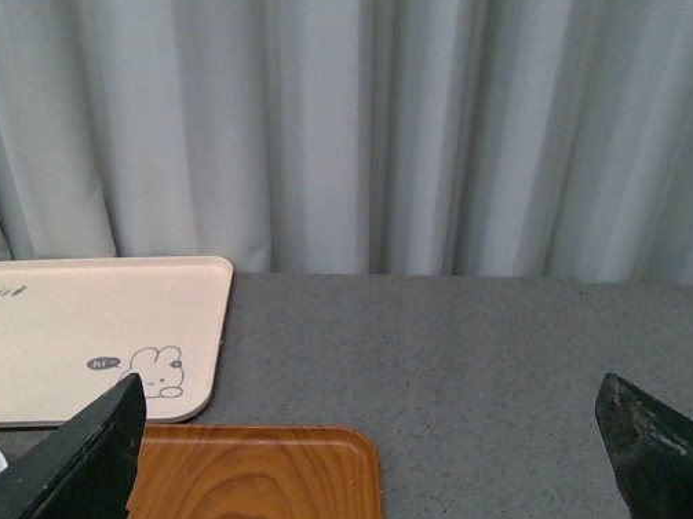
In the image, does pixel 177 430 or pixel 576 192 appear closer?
pixel 177 430

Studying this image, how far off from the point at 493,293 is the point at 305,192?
0.253 m

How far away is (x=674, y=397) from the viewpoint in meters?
0.510

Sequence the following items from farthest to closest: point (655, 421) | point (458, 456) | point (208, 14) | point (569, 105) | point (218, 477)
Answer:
point (569, 105) > point (208, 14) > point (458, 456) > point (218, 477) > point (655, 421)

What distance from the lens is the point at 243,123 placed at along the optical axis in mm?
592

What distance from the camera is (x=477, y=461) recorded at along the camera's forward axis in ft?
1.433

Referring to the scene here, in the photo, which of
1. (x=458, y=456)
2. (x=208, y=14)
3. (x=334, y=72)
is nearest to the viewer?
(x=458, y=456)

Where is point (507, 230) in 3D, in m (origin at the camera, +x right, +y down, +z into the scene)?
(0.192, -0.035, 0.668)

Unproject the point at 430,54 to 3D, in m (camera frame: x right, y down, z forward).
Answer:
(0.086, -0.212, 0.571)

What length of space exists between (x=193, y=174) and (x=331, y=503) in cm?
38.8

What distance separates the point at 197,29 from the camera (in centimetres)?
53.4

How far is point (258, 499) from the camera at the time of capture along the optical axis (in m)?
0.398

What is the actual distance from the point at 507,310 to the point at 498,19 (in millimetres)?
311

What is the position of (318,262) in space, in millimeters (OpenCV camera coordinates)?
(-35, 3, 688)

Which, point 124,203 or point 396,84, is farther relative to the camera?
point 124,203

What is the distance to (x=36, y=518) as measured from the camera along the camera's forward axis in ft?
0.211

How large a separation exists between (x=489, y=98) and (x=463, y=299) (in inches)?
8.96

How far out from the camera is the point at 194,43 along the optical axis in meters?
0.540

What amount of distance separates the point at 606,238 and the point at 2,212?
73.1cm

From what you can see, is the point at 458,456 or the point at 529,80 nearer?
the point at 458,456

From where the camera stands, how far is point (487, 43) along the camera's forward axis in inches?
23.25

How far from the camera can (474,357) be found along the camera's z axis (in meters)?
0.551

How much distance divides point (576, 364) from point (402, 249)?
0.789 feet
